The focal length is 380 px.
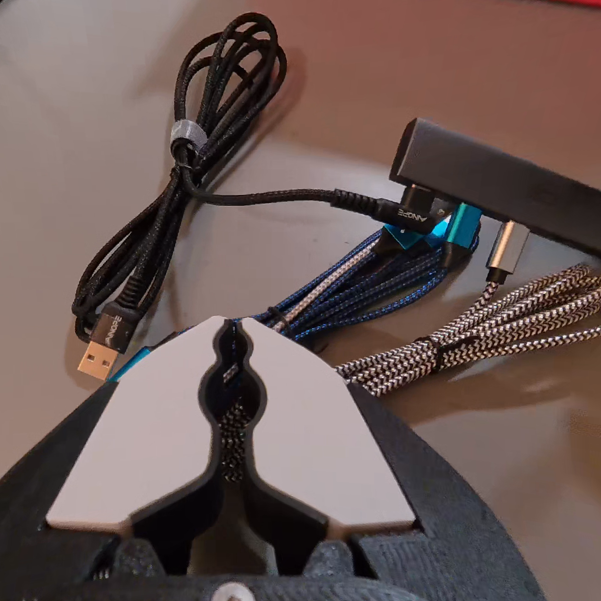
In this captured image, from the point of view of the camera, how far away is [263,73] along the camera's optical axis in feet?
0.73

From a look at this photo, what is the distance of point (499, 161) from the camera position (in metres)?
0.16

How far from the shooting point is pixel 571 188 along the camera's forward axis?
17.2 cm

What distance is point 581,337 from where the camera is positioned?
0.540 ft

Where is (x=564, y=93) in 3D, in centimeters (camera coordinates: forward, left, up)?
(23.7, -13.1, 10.1)

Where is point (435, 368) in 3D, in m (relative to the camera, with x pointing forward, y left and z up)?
(0.153, -0.049, -0.028)

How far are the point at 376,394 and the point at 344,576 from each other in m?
0.10

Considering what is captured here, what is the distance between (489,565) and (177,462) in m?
0.05

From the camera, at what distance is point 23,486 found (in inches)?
2.31

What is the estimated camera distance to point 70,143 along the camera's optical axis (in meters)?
0.21

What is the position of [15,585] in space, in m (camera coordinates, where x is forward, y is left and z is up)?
(0.045, 0.041, -0.042)

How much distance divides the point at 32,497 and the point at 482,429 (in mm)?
153

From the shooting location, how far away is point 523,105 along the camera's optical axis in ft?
0.76

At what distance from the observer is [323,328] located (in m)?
0.16

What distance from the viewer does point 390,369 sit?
148 millimetres
